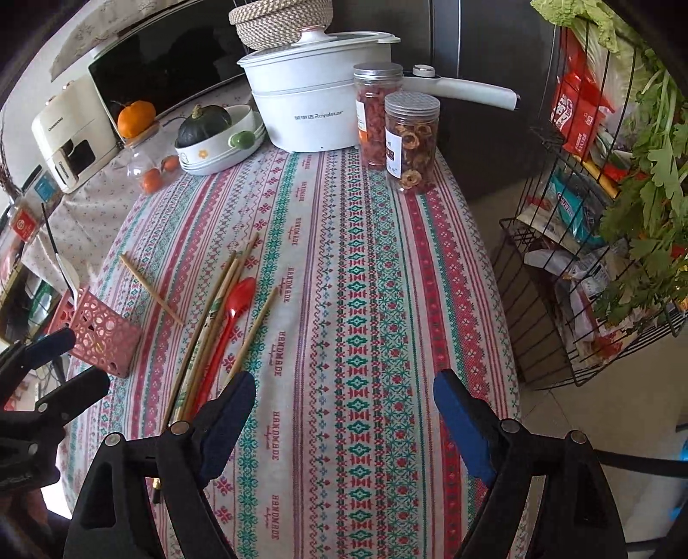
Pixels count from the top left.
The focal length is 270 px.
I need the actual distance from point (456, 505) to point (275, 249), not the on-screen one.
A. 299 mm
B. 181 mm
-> A
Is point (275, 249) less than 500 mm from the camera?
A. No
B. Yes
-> B
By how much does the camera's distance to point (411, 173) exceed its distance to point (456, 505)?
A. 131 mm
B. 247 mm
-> A
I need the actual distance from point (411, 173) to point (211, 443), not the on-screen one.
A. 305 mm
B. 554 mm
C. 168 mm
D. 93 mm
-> A
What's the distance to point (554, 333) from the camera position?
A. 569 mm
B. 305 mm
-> B
